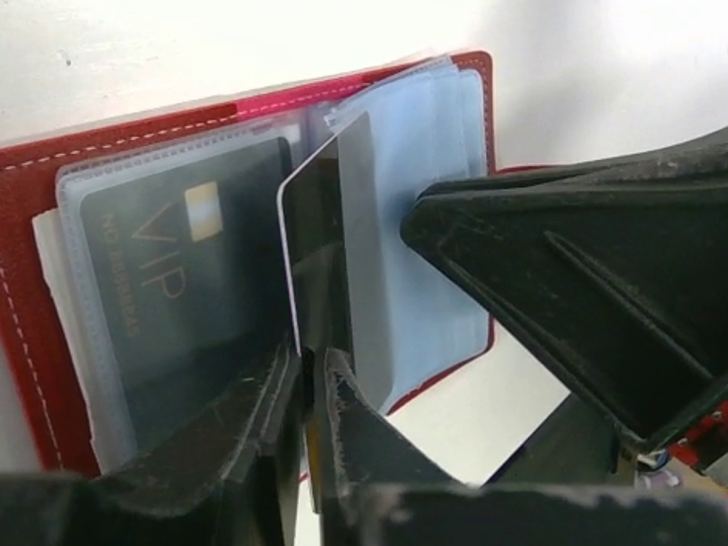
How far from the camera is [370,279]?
0.174m

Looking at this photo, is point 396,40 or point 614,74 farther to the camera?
point 614,74

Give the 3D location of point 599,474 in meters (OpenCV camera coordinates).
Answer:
(0.136, 0.117, 0.391)

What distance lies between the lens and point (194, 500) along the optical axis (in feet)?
0.211

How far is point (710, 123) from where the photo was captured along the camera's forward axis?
40.9cm

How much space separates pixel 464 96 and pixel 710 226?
78 mm

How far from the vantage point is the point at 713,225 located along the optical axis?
15.0 centimetres

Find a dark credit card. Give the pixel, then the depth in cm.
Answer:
(316,231), 15.2 cm

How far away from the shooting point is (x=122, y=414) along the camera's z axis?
0.426ft

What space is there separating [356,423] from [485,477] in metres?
0.203

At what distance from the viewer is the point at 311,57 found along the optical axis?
0.158m

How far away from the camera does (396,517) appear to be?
1.42 inches

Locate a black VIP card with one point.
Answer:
[180,279]

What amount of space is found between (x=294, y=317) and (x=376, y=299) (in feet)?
0.122

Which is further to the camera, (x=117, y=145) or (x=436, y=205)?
(x=436, y=205)

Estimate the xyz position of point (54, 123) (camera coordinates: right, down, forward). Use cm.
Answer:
(-5.5, -2.6, 11.5)

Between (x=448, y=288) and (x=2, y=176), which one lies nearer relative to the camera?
(x=2, y=176)

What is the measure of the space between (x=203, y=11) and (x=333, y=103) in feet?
0.133

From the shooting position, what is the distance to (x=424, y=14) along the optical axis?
186 mm
